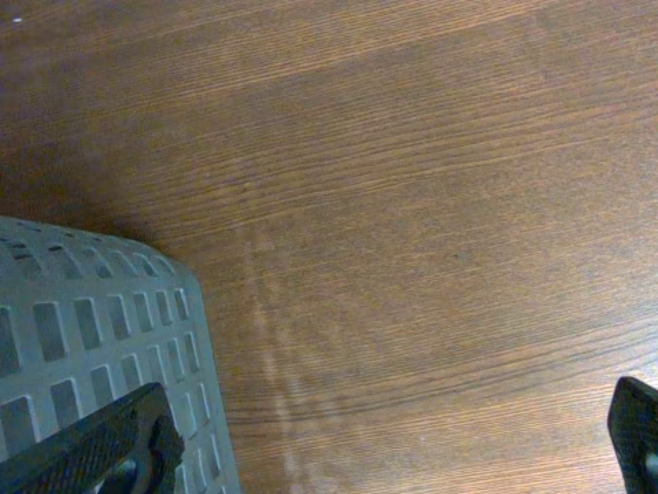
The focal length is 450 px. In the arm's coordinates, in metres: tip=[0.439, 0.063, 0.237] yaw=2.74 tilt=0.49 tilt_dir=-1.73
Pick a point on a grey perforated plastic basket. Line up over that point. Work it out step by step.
Grey perforated plastic basket: pixel (80, 327)
Spot straight below the gripper: (433, 300)
Error right in the image ~ -0.164 m
Error up in the image ~ -0.003 m
Image right, in the arm's axes = (cos(yaw), sin(yaw)) = (cos(2.74), sin(2.74)) = (-0.920, 0.391)
Image up, in the arm's axes = (-sin(yaw), cos(yaw)) = (-0.391, -0.920)
Move = error right * image right + error up * image up = -0.164 * (-0.920, 0.391) + (-0.003) * (-0.391, -0.920) = (0.152, -0.061) m
New position = tip + move = (0.439, 0.063) + (0.152, -0.061) = (0.591, 0.002) m
Length of the move = sqrt(0.152**2 + (-0.061)**2) = 0.164 m
Lined up to begin with (within 0.02 m)? 0.164 >= 0.02, so no
